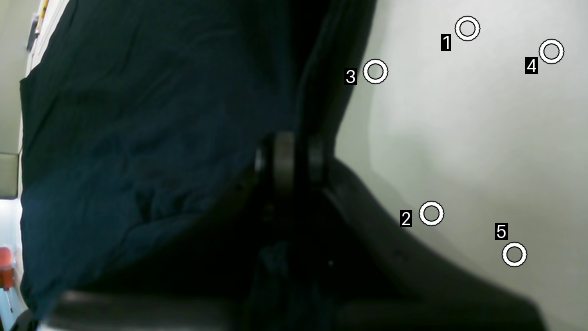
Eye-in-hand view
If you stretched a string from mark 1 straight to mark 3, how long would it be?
roughly 3.5 cm
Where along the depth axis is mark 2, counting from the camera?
Roughly 10.1 cm from the viewpoint.
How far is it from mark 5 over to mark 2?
Around 2.9 cm, point to point.
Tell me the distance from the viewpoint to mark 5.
Approximately 8.8 cm.
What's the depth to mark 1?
Somewhere near 9.1 cm.
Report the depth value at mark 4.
I'd estimate 7.8 cm.
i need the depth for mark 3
Approximately 11.0 cm.
